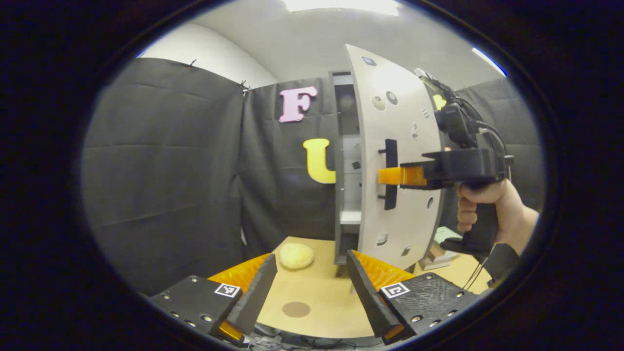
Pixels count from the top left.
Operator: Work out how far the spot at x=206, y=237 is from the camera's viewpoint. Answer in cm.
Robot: 78
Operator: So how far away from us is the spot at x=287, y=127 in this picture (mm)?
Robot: 1027
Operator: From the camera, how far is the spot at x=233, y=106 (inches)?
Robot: 41
